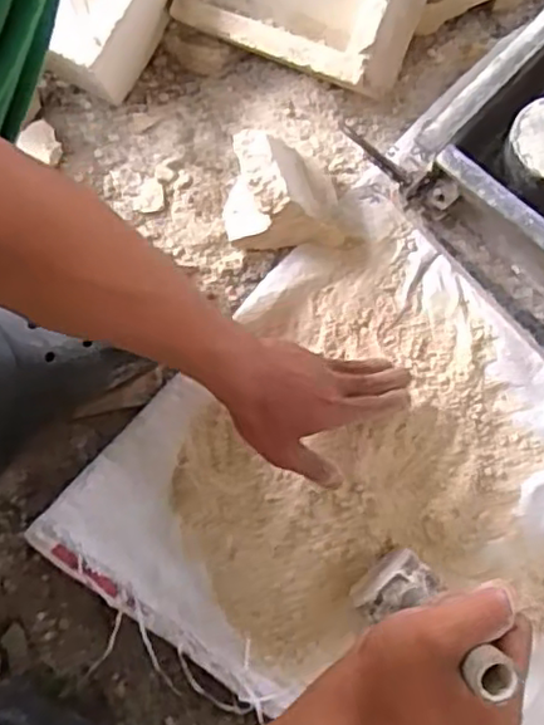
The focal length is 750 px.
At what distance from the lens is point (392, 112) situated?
0.695m

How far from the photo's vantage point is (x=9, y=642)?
0.627m

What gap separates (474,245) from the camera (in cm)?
63.1

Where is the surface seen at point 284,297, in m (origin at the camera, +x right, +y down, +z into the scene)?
(0.012, -0.058, 0.652)

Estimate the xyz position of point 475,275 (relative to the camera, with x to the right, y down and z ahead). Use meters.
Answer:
(0.180, -0.077, 0.640)

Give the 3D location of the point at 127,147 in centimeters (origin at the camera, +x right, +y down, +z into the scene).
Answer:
(-13.1, -19.9, 69.3)

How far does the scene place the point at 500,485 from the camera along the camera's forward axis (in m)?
0.613

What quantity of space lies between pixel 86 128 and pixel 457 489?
18.34 inches

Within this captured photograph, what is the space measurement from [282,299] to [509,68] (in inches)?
10.61

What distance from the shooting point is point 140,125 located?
0.699m

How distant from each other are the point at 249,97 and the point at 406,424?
1.112 ft

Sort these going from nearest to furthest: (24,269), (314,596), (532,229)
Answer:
(24,269), (532,229), (314,596)

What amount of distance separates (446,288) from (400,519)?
0.203m

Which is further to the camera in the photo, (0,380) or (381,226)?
(381,226)

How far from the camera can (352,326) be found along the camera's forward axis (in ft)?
2.131

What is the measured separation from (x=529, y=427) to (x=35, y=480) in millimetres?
408

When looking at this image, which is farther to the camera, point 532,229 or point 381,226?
point 381,226

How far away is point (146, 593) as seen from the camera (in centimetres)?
60.3

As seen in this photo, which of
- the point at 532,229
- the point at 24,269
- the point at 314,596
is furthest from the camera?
the point at 314,596

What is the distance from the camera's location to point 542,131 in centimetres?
54.7

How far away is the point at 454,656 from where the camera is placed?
364 millimetres

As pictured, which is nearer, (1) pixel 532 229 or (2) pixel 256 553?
(1) pixel 532 229
